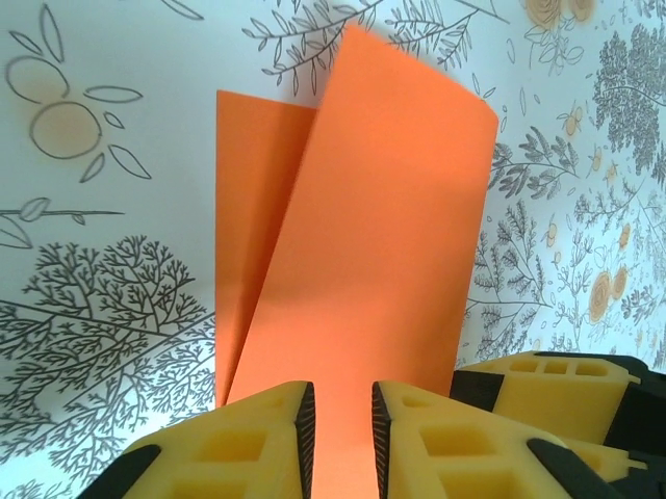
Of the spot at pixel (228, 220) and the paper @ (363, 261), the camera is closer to the spot at pixel (228, 220).
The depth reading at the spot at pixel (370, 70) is 128 mm.
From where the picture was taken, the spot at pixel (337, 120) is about 123 mm away.
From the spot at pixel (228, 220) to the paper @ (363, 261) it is 47 mm.
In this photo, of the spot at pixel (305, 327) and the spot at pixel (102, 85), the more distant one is the spot at pixel (305, 327).
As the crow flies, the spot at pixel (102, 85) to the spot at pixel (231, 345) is 72 mm.
